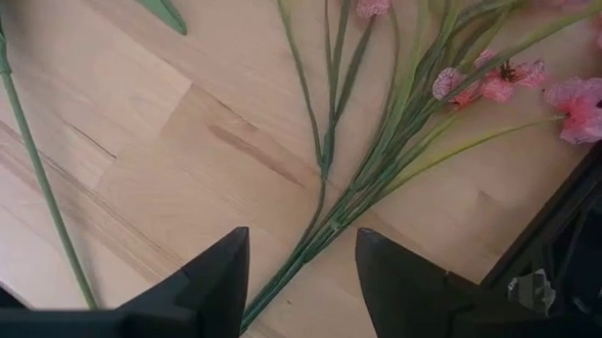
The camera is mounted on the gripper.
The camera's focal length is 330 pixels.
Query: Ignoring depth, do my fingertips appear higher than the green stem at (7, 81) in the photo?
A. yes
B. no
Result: B
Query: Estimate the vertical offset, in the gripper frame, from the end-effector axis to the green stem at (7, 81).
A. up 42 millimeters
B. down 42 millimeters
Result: A
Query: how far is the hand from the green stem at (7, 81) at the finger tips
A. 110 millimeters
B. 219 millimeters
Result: B
